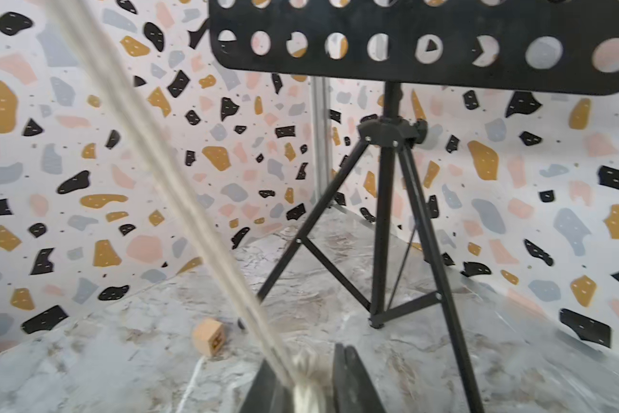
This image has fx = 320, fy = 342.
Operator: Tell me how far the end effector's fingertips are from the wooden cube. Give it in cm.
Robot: 37.4 cm, roughly.
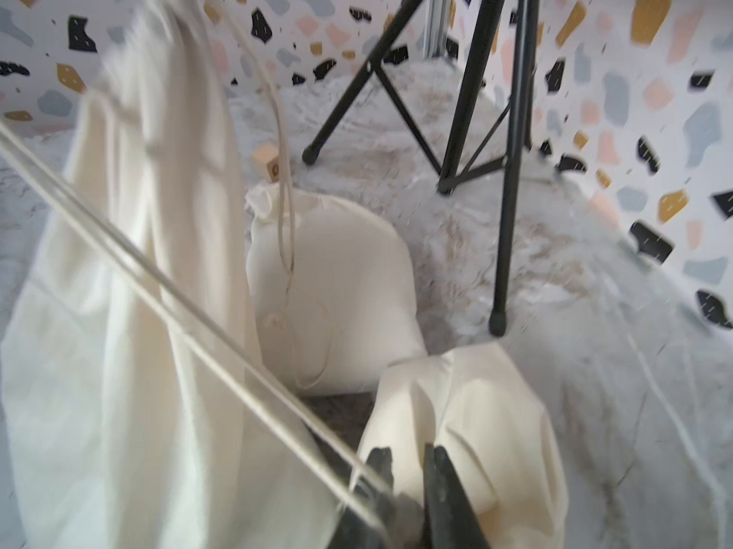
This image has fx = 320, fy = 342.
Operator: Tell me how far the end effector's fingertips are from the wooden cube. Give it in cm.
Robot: 40.3 cm, roughly.
